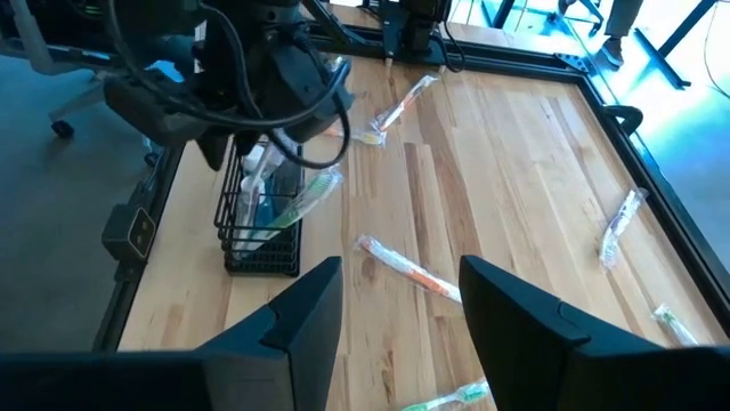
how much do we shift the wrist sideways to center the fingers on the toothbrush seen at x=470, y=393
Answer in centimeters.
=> 8.9cm to the right
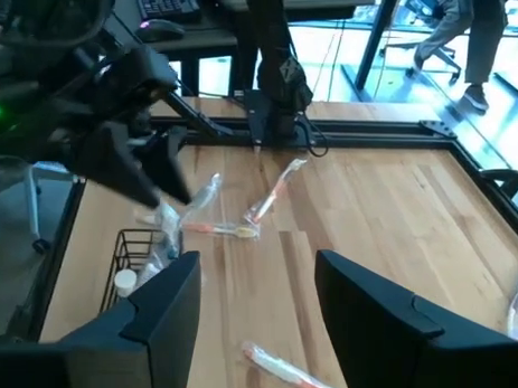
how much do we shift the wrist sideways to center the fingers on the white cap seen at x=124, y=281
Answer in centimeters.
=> 12.1cm to the left
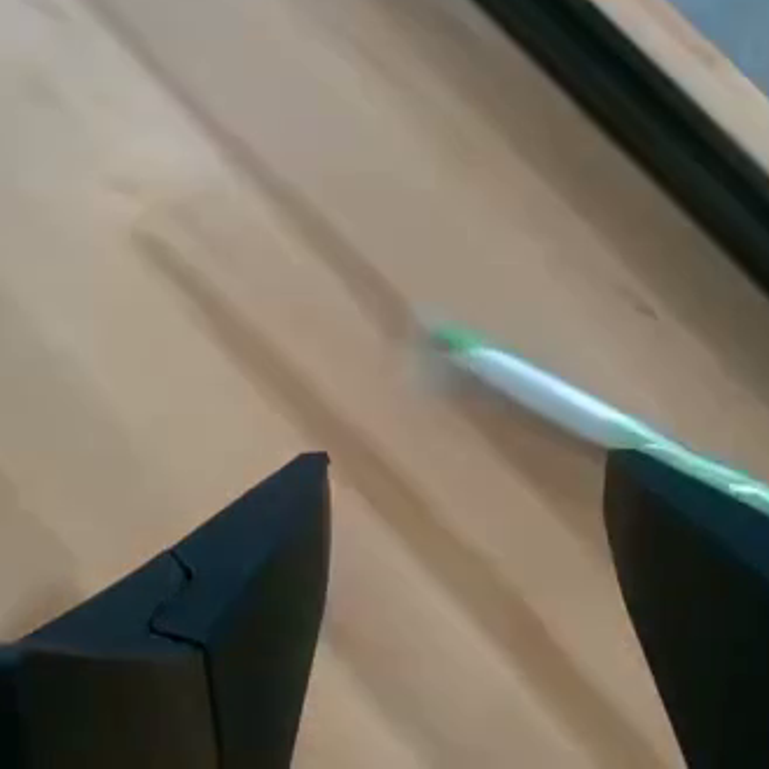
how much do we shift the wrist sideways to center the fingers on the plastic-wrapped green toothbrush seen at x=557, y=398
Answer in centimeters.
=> 3.7cm to the right
